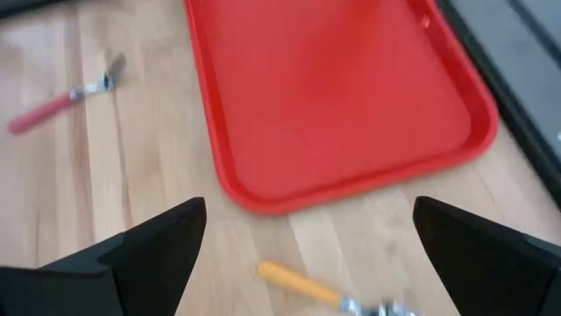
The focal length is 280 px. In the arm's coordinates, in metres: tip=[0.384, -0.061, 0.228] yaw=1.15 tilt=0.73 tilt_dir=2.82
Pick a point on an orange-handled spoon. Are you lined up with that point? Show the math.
Orange-handled spoon: at (302, 283)
Where the gripper would land if lowered straight down: (307, 248)
Gap right in the picture ≈ -0.006 m
Gap up in the picture ≈ -0.036 m
Picture right, in the arm's axes = (cos(yaw), sin(yaw)) = (cos(1.15), sin(1.15)) = (0.408, 0.913)
Picture up, in the arm's axes = (-sin(yaw), cos(yaw)) = (-0.913, 0.408)
Move = gap right × picture right + gap up × picture up = -0.006 × (0.408, 0.913) + (-0.036) × (-0.913, 0.408) = (0.030, -0.020) m
Target = tip + move = (0.384, -0.061) + (0.030, -0.020) = (0.414, -0.081) m
Length of the move = √(0.030² + (-0.020)²) = 0.036 m
Lined up (within 0.02 m)? 0.036 ≥ 0.02, so no
